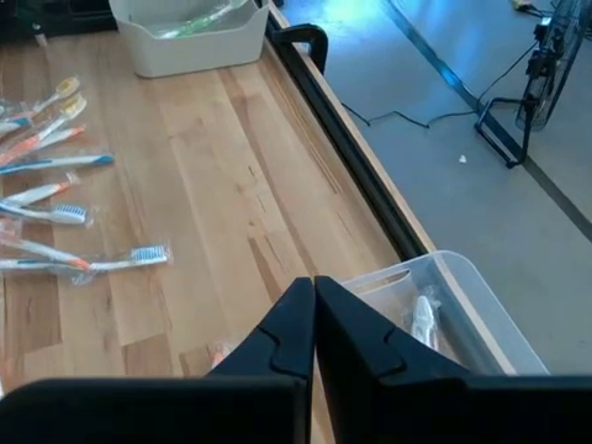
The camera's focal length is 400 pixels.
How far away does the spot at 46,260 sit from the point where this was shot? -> About 343mm
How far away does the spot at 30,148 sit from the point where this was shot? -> About 411mm
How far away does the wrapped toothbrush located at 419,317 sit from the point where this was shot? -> About 347mm
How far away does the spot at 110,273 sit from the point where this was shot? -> About 361mm
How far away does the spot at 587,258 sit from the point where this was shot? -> About 1533mm
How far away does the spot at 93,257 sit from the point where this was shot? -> About 367mm
